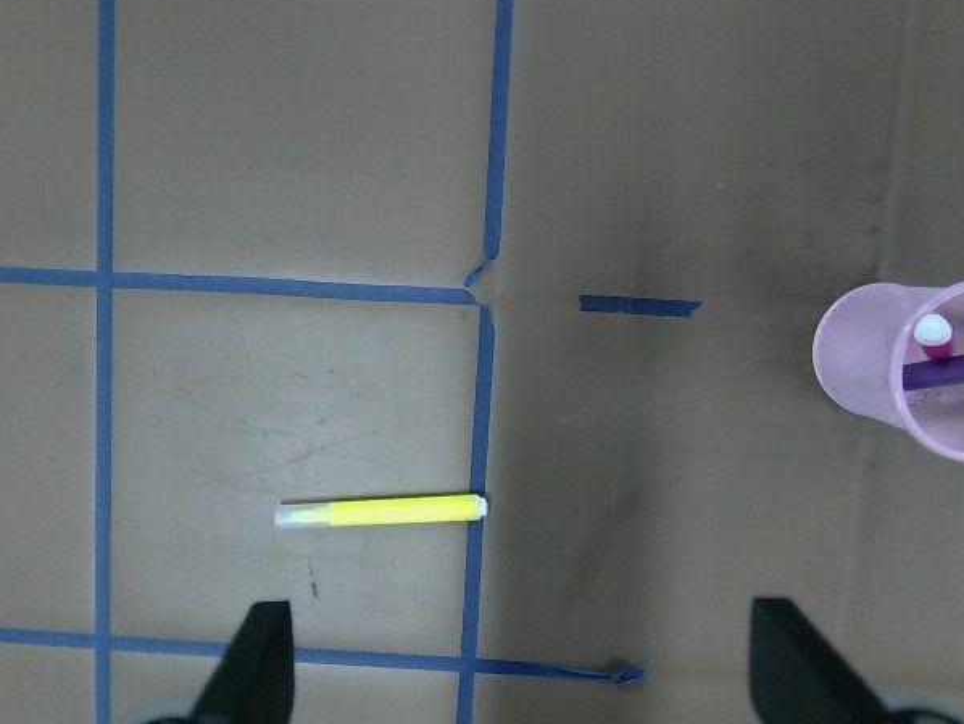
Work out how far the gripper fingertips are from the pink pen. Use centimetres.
28.1 cm
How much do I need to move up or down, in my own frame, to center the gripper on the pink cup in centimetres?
Up by 3.1 cm
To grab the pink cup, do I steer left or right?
Right
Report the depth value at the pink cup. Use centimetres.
39.3 cm
